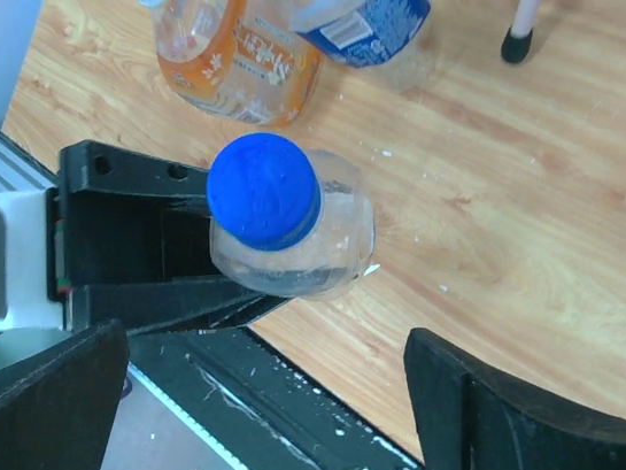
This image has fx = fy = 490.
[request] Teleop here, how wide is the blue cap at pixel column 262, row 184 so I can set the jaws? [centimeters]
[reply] About 3.2 centimeters
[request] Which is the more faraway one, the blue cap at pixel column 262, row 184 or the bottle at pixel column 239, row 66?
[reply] The bottle
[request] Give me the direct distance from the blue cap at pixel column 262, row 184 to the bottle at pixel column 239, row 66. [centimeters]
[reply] About 27.8 centimeters
